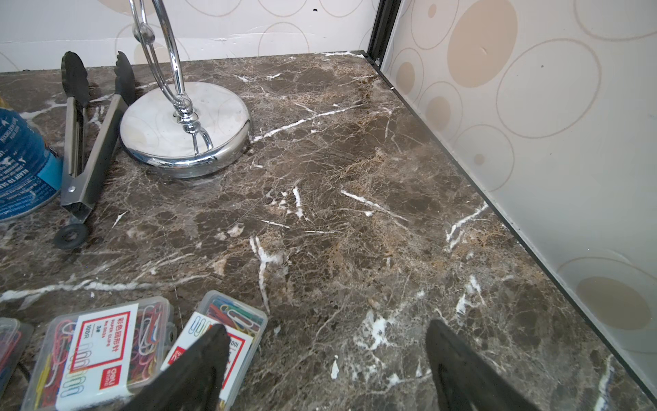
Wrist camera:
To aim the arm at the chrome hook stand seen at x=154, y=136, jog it 0.195 m left and 0.037 m up.
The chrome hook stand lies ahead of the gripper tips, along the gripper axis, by 0.195 m.
